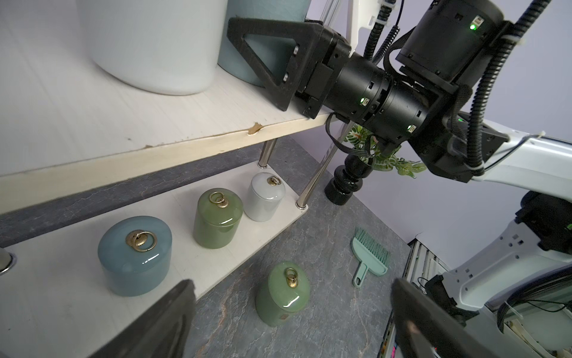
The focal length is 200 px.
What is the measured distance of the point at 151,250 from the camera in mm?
248

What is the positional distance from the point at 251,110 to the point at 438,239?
82.5cm

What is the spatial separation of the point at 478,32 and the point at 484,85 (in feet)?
0.130

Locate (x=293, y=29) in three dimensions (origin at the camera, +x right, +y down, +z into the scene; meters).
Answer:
(0.004, -0.105, 0.154)

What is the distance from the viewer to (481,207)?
616 millimetres

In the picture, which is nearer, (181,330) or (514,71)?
(181,330)

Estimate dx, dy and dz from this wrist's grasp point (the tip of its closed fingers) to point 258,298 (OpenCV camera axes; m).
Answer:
(-0.057, 0.163, 0.280)

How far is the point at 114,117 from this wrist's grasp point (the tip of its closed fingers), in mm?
117

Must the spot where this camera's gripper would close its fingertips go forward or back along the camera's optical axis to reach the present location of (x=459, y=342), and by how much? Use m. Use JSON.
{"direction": "back", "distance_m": 0.038}

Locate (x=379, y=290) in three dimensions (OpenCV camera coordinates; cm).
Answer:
(24.2, 28.2, 53.3)

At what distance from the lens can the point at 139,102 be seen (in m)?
0.114

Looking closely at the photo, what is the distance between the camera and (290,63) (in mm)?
165

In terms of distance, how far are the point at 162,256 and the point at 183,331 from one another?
0.678 ft

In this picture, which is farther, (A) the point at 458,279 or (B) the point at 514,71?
(B) the point at 514,71

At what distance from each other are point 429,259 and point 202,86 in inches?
33.64

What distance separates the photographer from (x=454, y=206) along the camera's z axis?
0.653 m

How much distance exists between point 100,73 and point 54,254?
0.304 meters

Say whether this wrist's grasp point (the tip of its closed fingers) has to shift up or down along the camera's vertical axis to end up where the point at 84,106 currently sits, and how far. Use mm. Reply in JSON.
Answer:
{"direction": "up", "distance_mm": 82}

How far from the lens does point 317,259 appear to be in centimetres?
51.7

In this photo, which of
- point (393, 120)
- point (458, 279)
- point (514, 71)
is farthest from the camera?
point (514, 71)

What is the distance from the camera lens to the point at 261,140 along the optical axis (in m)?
0.162

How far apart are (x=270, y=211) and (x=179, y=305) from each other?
1.101ft

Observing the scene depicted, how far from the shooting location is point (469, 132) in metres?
0.184

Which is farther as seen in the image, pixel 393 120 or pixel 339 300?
pixel 339 300

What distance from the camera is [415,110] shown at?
0.628ft

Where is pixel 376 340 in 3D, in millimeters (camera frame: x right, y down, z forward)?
(191, 335, 437)

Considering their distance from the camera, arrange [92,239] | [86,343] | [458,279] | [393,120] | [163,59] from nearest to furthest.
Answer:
[163,59] < [393,120] < [86,343] < [92,239] < [458,279]
